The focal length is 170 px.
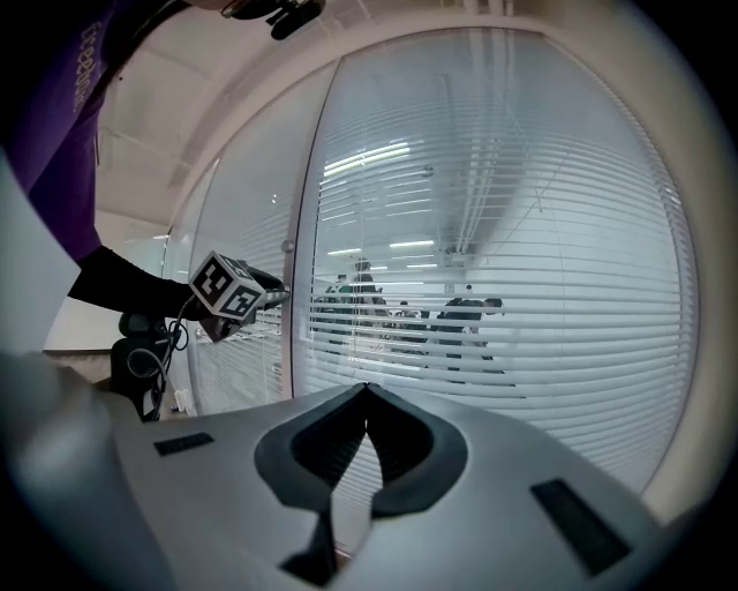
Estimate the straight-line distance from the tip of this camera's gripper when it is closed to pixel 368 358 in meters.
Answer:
0.217

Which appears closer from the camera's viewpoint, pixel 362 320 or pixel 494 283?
pixel 494 283

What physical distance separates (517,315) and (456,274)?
11.9cm

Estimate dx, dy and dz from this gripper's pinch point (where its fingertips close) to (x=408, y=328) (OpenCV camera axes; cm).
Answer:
(7.5, 0.4, 18.3)

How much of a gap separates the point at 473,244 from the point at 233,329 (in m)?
0.457

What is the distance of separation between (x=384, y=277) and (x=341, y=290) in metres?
0.093

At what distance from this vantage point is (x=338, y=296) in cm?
35.1

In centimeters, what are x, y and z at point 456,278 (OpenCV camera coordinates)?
(14.2, -2.7, 26.6)

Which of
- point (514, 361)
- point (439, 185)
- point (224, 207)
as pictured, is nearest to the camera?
point (514, 361)

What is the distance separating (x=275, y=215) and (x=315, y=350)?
410mm

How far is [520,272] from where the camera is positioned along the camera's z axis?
0.225 m

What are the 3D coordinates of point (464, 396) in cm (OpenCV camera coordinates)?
(15.4, 16.4, 23.9)

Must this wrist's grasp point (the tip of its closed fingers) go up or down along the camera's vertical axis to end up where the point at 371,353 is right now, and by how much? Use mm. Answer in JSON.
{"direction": "down", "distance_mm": 55}

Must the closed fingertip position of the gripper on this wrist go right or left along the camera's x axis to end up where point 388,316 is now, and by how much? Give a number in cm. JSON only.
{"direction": "right", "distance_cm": 4.1}

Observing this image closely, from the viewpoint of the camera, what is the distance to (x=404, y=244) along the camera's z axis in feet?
1.005

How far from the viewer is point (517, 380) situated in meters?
0.209

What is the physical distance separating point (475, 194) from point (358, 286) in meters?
0.280

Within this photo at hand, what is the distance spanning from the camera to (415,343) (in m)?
0.282

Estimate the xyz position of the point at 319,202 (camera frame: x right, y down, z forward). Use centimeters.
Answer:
(-12.2, -23.0, 39.4)

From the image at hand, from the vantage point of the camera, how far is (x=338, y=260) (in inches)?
14.14

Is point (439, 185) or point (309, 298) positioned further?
point (309, 298)

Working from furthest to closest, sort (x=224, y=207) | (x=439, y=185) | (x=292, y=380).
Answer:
1. (x=224, y=207)
2. (x=292, y=380)
3. (x=439, y=185)

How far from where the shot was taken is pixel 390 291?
12.17 inches

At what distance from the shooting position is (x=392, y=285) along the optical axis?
1.010 feet

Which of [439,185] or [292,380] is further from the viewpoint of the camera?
[292,380]

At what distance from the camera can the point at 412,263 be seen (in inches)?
11.70

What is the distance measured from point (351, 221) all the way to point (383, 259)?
0.118m
